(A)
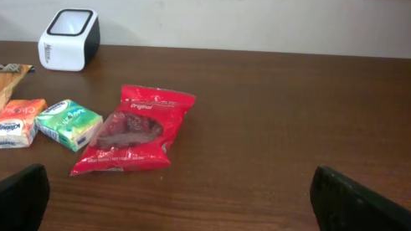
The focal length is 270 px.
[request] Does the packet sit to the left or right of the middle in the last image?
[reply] left
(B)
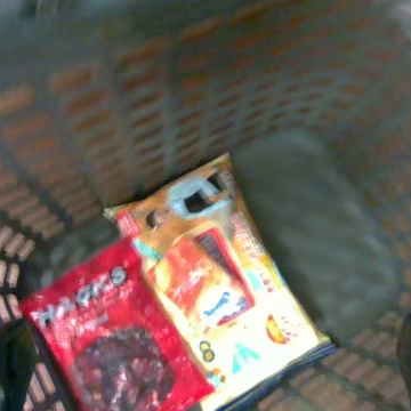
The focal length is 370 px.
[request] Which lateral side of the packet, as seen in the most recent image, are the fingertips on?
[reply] right
